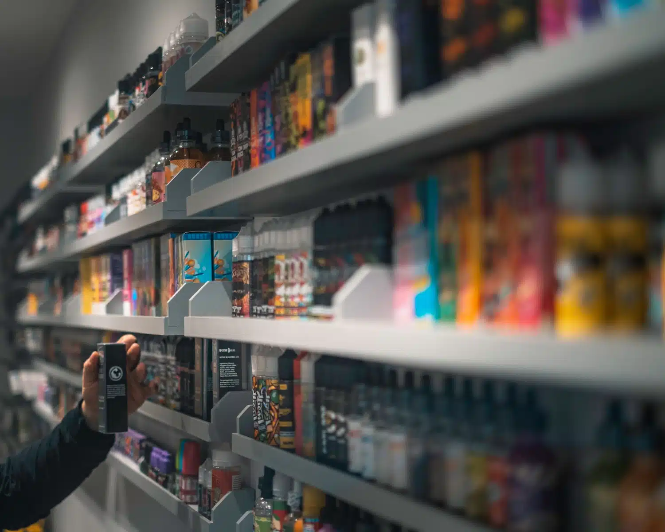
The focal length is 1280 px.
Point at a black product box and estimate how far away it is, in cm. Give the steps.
Location: (335, 75)
Edges: (330, 134), (338, 35)
Apparent size = sqrt((338 - 330)^2 + (134 - 35)^2) = 99 px
True size ≈ 11.6 cm
Distance from the camera = focal length * true size / apparent size = 1280 * 11.6 / 99 = 150.0 cm
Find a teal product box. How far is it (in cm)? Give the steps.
Location: (197, 256)
Edges: (197, 231), (197, 282)
Apparent size = 282 - 231 = 51 px
True size ≈ 8.1 cm
Distance from the camera = focal length * true size / apparent size = 1280 * 8.1 / 51 = 203.3 cm
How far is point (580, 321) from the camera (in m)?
1.14
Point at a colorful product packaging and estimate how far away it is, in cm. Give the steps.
Location: (415, 251)
Edges: (415, 318), (416, 182)
Apparent size = sqrt((416 - 415)^2 + (318 - 182)^2) = 136 px
True size ≈ 14.3 cm
Distance from the camera = focal length * true size / apparent size = 1280 * 14.3 / 136 = 134.6 cm
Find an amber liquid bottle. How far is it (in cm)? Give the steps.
Location: (185, 151)
Edges: (167, 183), (189, 119)
Apparent size = sqrt((189 - 167)^2 + (183 - 119)^2) = 68 px
True size ≈ 10.9 cm
Distance from the camera = focal length * true size / apparent size = 1280 * 10.9 / 68 = 205.2 cm
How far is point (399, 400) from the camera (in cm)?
145.2
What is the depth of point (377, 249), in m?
1.43
